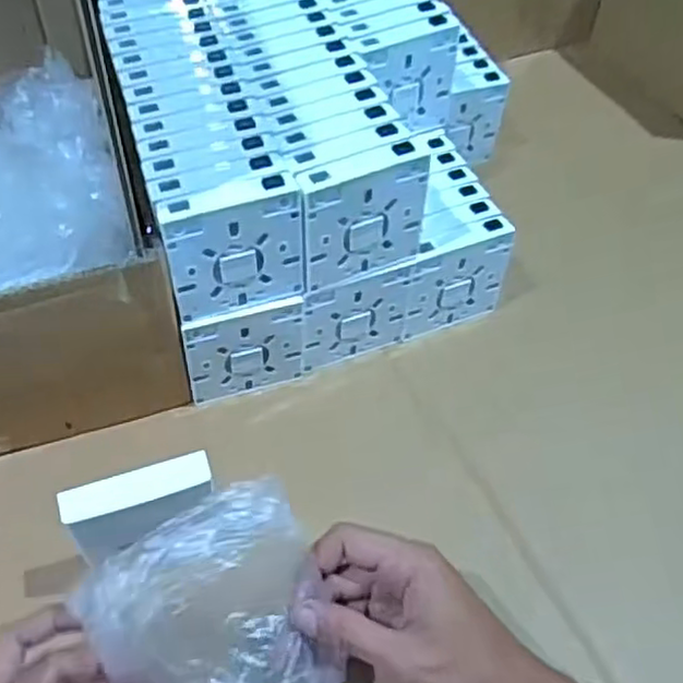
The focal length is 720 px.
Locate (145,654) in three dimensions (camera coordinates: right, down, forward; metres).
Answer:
(-0.096, 0.153, 0.340)

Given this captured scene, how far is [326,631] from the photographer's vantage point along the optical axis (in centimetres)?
36.0

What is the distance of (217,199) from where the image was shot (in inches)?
16.95

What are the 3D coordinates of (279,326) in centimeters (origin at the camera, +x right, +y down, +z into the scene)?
(-4.5, -1.0, 51.4)

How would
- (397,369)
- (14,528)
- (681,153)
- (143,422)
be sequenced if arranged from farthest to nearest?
(681,153), (397,369), (143,422), (14,528)

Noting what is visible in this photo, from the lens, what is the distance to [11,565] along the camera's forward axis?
0.448 metres

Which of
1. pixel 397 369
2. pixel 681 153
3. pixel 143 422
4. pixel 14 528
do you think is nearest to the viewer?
pixel 14 528

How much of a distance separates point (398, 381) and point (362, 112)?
0.199m

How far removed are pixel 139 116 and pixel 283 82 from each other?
104mm

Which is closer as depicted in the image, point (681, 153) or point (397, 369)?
point (397, 369)

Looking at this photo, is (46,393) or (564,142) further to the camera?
(564,142)

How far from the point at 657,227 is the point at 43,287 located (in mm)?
509

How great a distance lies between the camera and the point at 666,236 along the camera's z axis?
2.133ft

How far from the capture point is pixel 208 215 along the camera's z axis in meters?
0.426

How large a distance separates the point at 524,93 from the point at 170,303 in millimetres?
538

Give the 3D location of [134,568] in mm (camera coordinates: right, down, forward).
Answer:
(-100, 110, 338)

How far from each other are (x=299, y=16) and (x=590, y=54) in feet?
1.541

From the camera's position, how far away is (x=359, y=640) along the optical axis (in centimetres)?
35.5

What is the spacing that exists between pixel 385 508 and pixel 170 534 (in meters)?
0.191

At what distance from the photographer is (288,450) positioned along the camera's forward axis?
51.6 centimetres

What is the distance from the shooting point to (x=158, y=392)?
51.6 cm

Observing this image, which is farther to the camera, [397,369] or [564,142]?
[564,142]

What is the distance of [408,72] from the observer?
57.7cm
